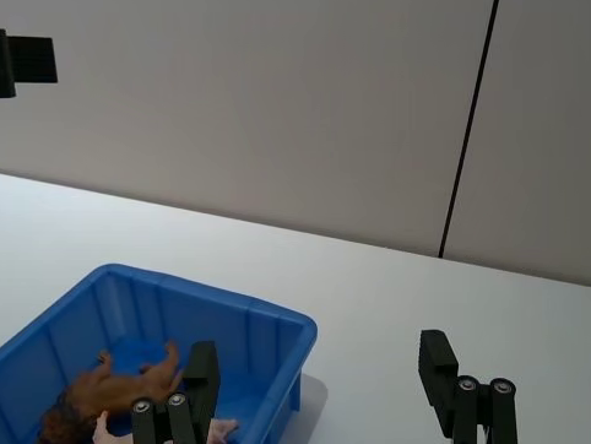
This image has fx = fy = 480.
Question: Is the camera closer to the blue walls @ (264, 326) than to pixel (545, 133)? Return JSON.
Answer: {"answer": true}

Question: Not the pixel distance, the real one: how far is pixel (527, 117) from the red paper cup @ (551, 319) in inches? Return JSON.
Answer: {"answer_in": null}

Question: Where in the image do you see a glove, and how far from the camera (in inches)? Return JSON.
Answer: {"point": null, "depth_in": null}

